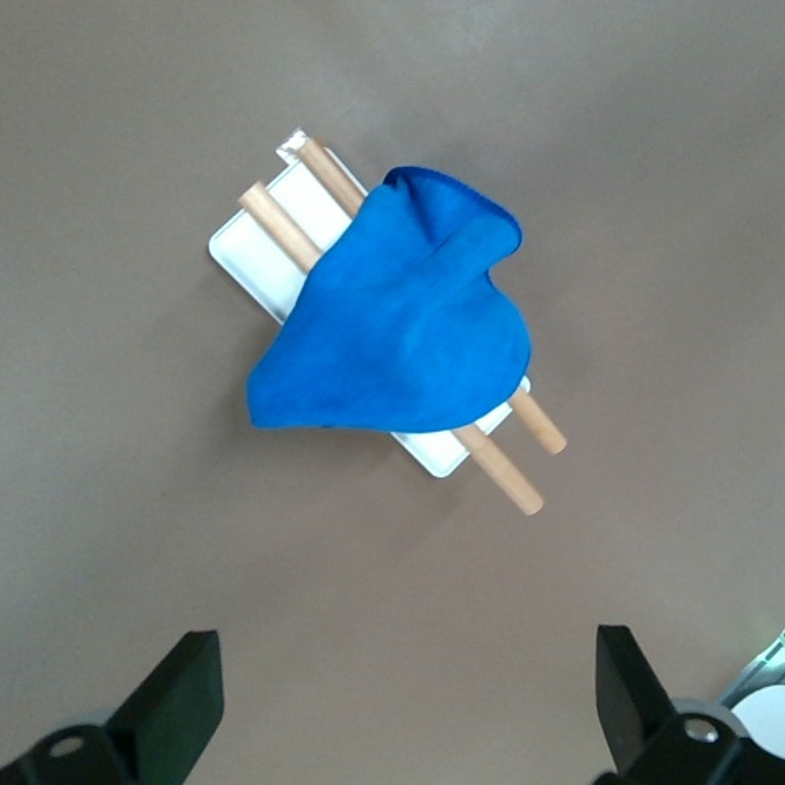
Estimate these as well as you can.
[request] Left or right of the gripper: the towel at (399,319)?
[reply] left
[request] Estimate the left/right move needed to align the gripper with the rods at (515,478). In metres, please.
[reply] right: 0.048 m
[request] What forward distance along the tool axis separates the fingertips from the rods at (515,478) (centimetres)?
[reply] 21.1 cm
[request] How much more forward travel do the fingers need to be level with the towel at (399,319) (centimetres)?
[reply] 14.9 cm
